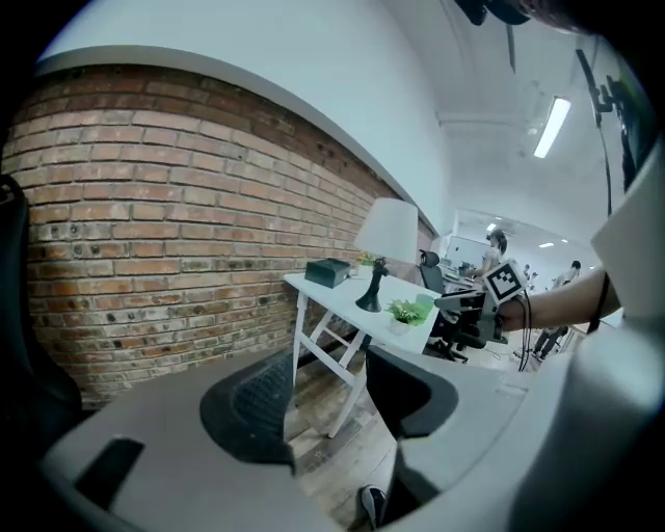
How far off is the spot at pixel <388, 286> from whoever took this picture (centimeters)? About 87.9 centimeters.
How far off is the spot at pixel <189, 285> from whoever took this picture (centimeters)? About 45.9 centimeters.
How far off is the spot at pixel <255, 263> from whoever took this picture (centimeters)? About 62.8 centimeters.
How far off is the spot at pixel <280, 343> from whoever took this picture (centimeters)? About 86.2 centimeters.
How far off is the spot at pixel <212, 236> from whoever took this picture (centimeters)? About 47.9 centimeters.
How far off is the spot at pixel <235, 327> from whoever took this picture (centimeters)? About 63.5 centimeters.
